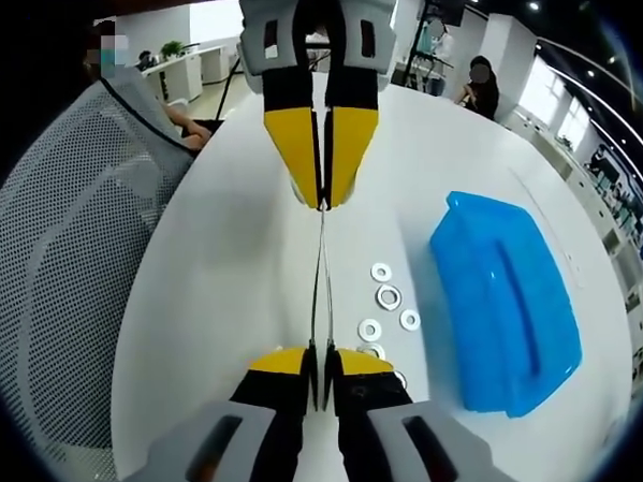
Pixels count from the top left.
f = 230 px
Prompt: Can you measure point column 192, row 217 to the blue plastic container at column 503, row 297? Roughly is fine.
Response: 301 mm

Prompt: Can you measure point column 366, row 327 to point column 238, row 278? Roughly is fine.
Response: 95 mm

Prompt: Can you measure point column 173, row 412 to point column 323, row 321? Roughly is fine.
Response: 121 mm

